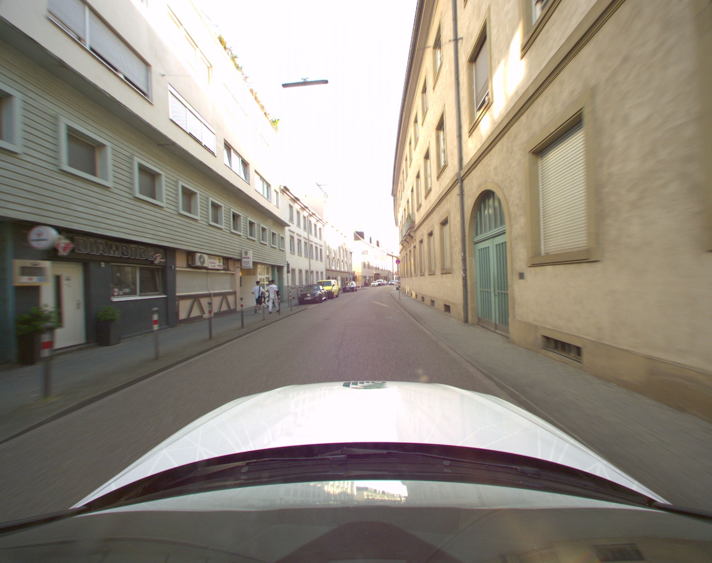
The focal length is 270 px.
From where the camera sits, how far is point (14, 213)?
5215 mm

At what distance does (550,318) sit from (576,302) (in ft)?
2.35

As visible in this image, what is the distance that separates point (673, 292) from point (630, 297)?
0.49 metres

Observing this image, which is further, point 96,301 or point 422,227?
point 422,227

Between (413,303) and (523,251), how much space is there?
1103 centimetres

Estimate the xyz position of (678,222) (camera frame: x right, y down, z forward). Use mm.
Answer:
(3271, -584, 2748)

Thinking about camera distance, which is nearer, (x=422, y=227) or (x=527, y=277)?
(x=527, y=277)

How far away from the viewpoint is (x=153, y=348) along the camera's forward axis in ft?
21.6

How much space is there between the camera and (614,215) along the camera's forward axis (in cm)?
346

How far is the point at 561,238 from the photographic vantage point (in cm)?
473

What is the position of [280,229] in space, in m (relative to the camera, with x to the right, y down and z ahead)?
(-6.52, -4.07, 21.70)

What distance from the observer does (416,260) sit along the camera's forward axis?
20244 mm

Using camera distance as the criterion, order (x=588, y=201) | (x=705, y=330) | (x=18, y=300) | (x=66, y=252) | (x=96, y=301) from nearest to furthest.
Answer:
(x=705, y=330)
(x=588, y=201)
(x=18, y=300)
(x=66, y=252)
(x=96, y=301)

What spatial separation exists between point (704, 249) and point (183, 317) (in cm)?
1310

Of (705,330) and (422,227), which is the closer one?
(705,330)

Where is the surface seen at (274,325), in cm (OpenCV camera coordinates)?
(-326, 170, 1003)

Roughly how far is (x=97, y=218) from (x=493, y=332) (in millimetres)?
10818

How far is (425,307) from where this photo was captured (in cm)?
1359

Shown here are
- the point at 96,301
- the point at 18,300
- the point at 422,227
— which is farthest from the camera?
the point at 422,227

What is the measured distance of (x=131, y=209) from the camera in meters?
7.93

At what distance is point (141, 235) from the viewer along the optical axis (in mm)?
8215

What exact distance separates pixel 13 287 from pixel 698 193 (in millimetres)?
10735

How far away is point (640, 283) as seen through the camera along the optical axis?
10.4 feet
